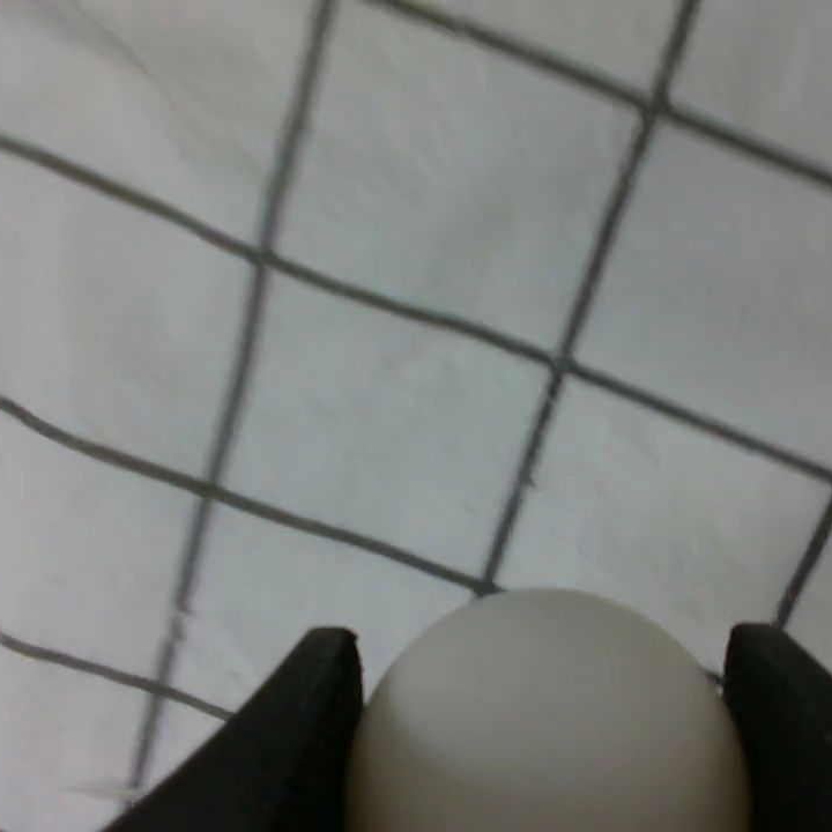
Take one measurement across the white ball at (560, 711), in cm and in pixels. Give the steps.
True size ≈ 3.7 cm
Edge pixels: (364, 711), (726, 711)
Apparent size = 726 − 364 = 362 px
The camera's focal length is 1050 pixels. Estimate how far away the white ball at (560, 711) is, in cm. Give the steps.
Depth = focal length × true size / apparent size = 1050 × 3.7 / 362 = 10.7 cm
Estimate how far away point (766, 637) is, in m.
0.111
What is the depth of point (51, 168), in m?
0.160
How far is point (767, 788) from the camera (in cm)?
10.0
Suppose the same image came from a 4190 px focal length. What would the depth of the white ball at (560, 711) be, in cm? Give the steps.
Depth = focal length × true size / apparent size = 4190 × 3.7 / 362 = 42.8 cm
